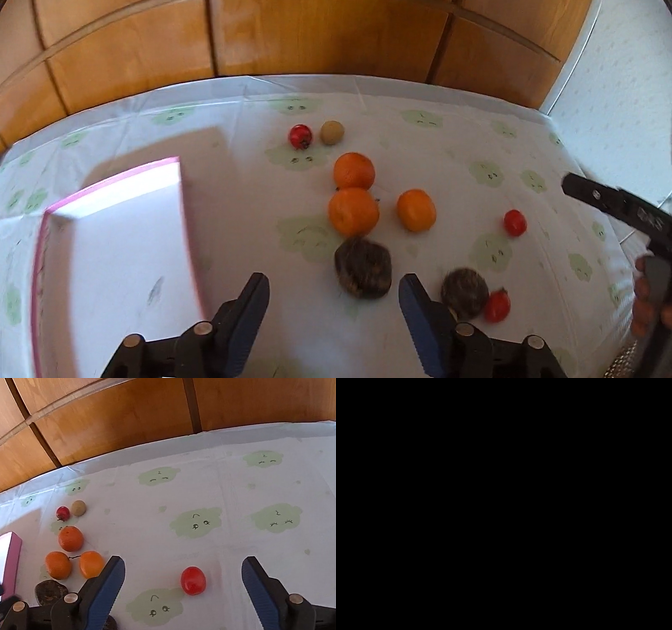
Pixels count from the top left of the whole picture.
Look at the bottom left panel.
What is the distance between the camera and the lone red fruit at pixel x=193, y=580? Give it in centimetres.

approximately 18.9 cm

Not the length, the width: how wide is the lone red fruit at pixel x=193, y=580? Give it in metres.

approximately 0.026 m

